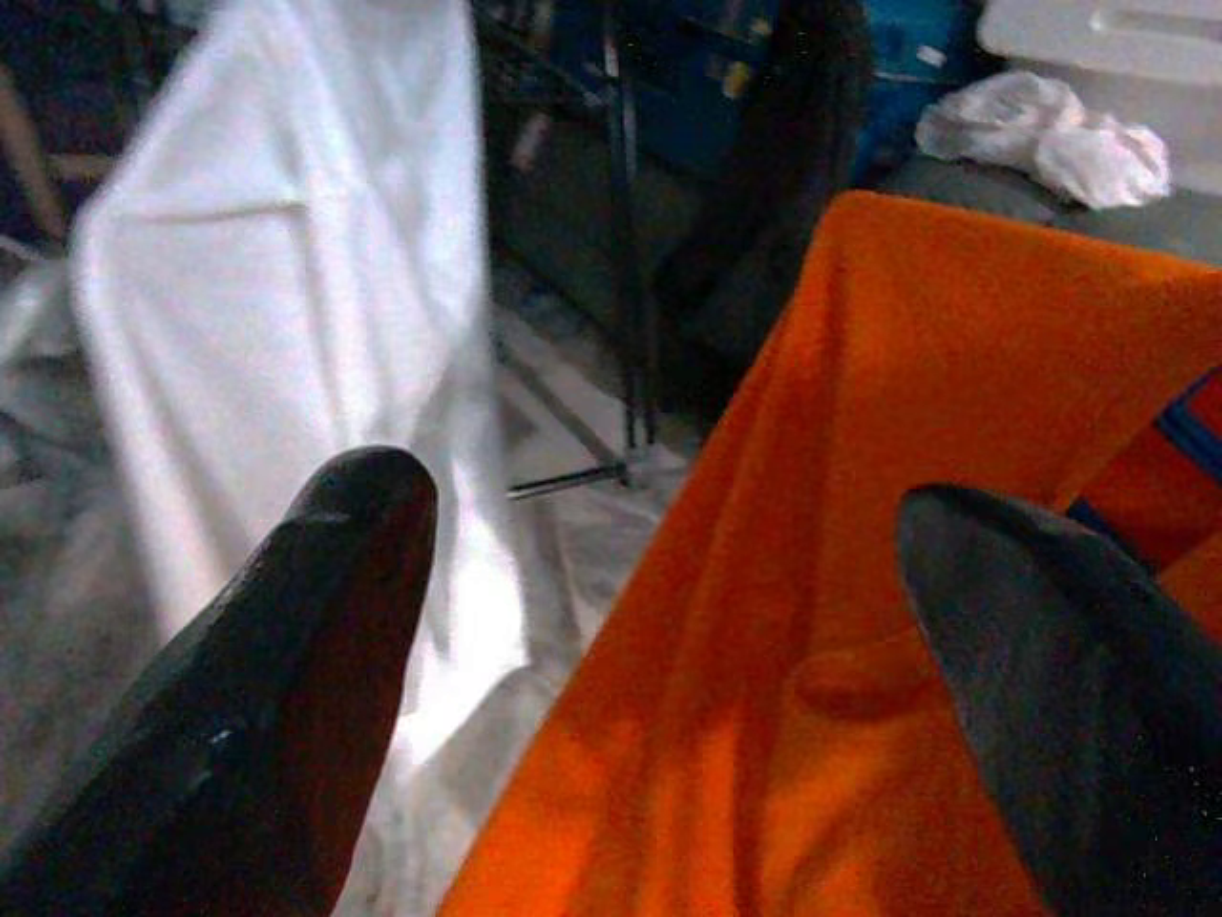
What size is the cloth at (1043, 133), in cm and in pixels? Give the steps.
Real size ≈ 23.4 cm
Opposite edges: (939, 100), (1168, 174)
Apparent size = √((1168 - 939)² + (174 - 100)²) = 241 px
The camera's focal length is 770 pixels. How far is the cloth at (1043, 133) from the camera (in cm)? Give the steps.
Distance from the camera = focal length × real size / apparent size = 770 × 23.4 / 241 = 74.8 cm
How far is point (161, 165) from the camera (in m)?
0.281
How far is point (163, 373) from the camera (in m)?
0.302
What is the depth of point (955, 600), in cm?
8.9
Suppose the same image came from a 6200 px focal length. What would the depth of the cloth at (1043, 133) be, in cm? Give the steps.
Distance from the camera = focal length × real size / apparent size = 6200 × 23.4 / 241 = 602.0 cm
